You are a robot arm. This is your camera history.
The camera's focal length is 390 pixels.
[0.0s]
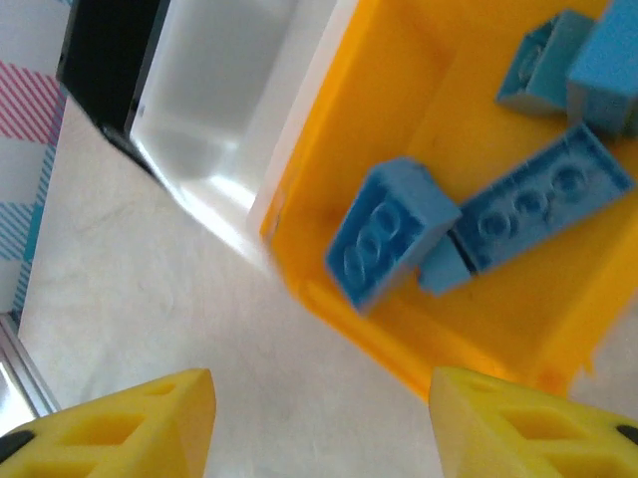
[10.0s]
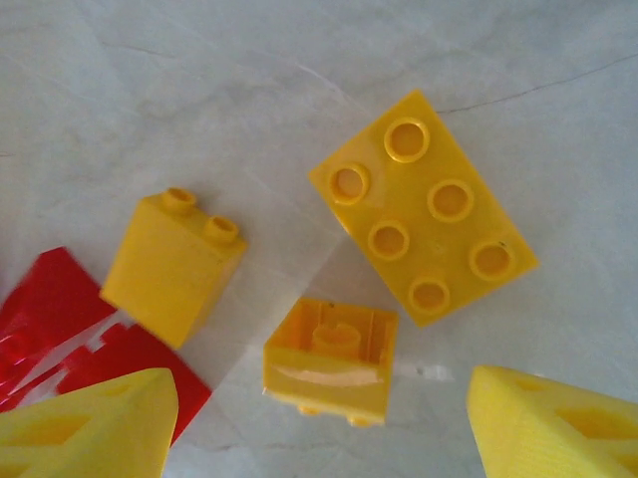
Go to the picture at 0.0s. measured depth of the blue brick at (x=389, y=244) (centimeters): 15.6
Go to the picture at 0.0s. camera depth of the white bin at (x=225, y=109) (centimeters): 26.3
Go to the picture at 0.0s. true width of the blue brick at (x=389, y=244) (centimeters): 3.6
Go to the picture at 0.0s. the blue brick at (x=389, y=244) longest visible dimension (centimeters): 6.2
